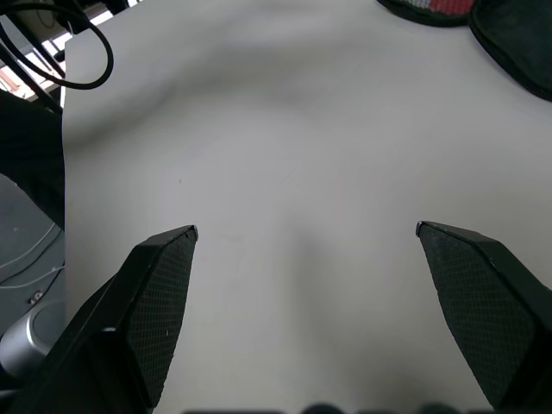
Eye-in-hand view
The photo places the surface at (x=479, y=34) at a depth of 9.4 in.
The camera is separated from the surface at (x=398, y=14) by 11.8 in.
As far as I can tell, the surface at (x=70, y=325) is 2.4 in from the camera.
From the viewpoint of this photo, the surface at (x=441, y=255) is 3.6 in away.
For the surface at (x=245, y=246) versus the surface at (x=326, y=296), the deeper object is the surface at (x=245, y=246).
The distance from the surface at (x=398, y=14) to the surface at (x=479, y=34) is 3.4 in.
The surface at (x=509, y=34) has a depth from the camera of 9.0 in.
